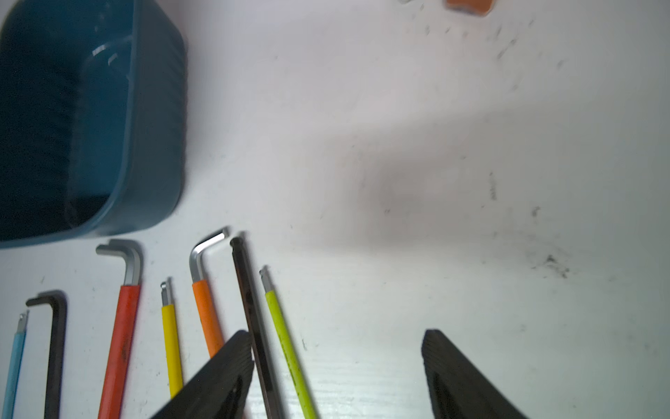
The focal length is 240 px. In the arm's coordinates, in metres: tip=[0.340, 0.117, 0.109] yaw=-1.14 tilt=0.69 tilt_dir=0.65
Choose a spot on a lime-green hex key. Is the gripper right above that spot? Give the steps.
Lime-green hex key: at (273, 304)
Where the gripper would land: (357, 301)
Error right in the picture ~ -0.071 m
Error up in the picture ~ -0.004 m
Picture right, in the arm's axes = (cos(yaw), sin(yaw)) = (cos(-1.14), sin(-1.14)) = (0.418, -0.909)
Picture up, in the arm's axes = (-sin(yaw), cos(yaw)) = (0.909, 0.418)
Move = error right * picture right + error up * picture up = -0.071 * (0.418, -0.909) + (-0.004) * (0.909, 0.418) = (-0.033, 0.063) m
Goal = tip + move = (0.340, 0.117) + (-0.033, 0.063) = (0.307, 0.180) m
Length of the move = sqrt((-0.033)**2 + 0.063**2) = 0.071 m
Lined up (within 0.02 m)? 0.071 >= 0.02, so no
